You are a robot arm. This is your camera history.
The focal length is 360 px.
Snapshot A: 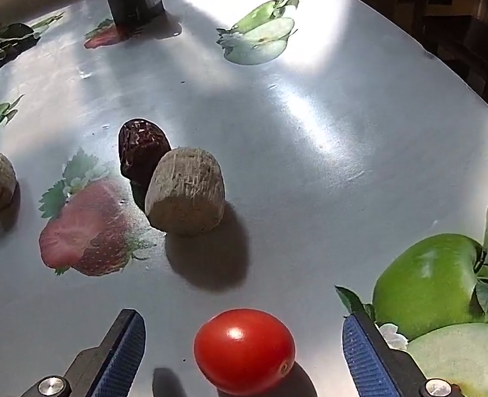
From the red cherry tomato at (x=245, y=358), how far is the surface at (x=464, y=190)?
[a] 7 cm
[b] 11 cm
b

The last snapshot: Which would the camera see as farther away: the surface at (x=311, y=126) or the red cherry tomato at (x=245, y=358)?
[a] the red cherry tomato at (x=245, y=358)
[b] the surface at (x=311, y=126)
b

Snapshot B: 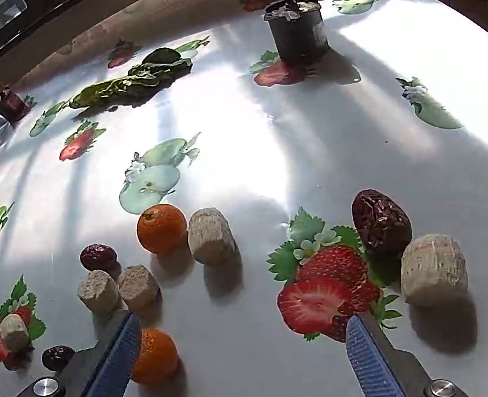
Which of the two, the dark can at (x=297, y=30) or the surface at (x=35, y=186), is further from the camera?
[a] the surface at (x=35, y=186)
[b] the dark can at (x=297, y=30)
a

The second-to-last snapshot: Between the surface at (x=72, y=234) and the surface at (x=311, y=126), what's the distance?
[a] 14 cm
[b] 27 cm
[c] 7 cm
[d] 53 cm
a

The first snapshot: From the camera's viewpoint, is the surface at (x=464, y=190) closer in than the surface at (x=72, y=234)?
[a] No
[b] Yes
b

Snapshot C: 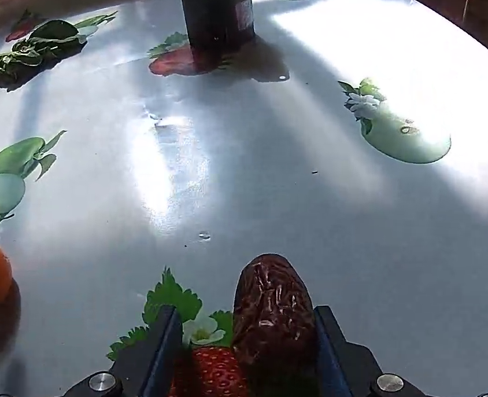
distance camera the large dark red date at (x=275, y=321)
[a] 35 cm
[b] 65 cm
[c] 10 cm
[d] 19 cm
c

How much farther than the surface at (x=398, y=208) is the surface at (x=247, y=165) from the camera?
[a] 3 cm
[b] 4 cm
a

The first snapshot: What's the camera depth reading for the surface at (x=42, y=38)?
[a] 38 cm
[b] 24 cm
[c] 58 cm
a

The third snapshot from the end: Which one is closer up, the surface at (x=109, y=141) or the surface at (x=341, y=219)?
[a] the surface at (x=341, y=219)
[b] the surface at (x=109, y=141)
a

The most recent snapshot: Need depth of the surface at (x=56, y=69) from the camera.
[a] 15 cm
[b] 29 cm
b

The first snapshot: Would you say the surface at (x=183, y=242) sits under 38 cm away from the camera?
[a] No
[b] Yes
b

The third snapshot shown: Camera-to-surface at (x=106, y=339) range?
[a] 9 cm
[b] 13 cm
b

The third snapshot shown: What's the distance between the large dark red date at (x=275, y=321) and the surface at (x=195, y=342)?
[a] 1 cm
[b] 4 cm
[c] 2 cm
b

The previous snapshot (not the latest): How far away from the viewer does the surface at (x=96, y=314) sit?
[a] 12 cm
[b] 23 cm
b

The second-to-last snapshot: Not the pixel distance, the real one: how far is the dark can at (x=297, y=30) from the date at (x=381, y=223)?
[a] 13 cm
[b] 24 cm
b

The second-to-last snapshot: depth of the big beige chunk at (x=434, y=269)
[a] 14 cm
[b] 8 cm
a

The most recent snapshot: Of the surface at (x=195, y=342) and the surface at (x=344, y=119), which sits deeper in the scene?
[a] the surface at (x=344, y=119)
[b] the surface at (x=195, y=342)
a

